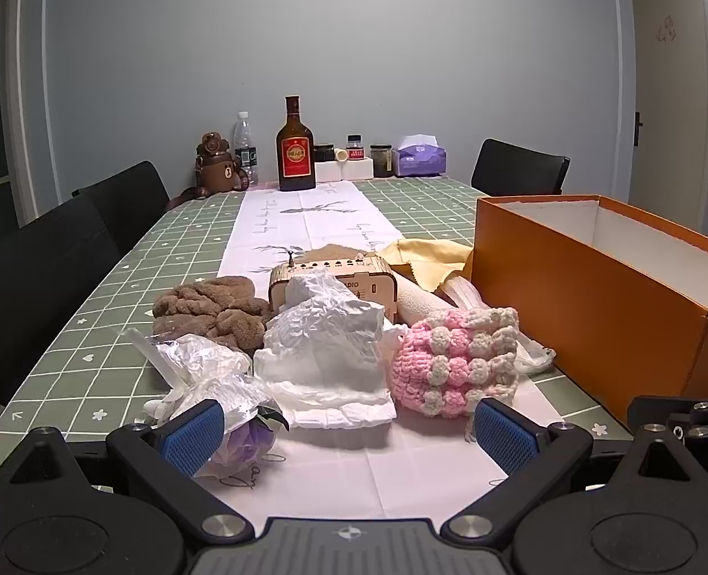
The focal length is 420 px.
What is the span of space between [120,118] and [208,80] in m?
0.297

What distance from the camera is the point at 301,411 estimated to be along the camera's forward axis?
29.5cm

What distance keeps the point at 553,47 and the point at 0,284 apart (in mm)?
1639

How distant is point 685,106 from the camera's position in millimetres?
1768

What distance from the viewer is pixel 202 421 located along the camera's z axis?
12.1 centimetres

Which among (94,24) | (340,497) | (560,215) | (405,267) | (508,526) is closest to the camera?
(508,526)

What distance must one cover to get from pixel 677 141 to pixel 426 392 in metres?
2.732

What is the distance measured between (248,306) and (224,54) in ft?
3.379

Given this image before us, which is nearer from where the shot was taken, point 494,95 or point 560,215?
point 560,215

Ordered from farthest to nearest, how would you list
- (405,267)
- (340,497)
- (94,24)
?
(94,24) → (405,267) → (340,497)

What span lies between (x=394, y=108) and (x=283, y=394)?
3.687ft

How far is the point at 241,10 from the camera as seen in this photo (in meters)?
1.012

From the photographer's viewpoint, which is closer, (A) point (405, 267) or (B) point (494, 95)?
(A) point (405, 267)

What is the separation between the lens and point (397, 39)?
1.128 metres

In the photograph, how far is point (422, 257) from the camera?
0.464 meters

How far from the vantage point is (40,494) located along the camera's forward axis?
0.054 metres

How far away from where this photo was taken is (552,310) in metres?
0.348

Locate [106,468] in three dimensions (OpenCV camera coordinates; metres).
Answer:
(-0.061, 0.044, 0.083)

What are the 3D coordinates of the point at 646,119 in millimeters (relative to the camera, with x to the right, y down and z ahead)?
(1985, -1160, 2166)

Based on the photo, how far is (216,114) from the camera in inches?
44.35

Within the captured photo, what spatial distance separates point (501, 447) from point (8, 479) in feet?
0.442

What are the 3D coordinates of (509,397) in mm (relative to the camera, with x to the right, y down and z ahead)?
(108, 76, 270)

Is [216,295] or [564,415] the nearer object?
[564,415]
